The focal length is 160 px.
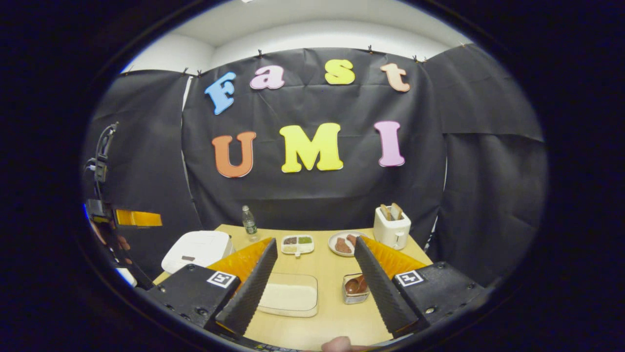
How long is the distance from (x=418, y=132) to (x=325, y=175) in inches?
28.52

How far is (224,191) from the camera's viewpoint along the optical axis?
0.901m

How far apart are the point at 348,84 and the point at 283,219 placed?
1.079m

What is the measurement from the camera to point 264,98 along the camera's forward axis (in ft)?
2.746

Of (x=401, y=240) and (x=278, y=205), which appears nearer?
(x=401, y=240)

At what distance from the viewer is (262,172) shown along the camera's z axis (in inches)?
35.99

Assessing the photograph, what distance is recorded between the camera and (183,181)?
2.465 feet

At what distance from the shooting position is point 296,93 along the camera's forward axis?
850 millimetres

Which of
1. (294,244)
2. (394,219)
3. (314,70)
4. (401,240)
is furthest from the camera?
(314,70)

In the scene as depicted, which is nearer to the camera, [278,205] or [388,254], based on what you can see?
[388,254]

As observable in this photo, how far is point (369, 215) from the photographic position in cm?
92.2

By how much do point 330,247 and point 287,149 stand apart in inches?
25.57

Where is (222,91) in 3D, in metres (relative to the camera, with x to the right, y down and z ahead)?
(-0.613, -0.668, 0.758)

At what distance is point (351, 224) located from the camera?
0.933m

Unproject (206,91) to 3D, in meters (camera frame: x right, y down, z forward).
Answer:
(-0.726, -0.669, 0.704)

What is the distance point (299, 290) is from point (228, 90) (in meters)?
1.278

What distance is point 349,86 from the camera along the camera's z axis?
84.2cm
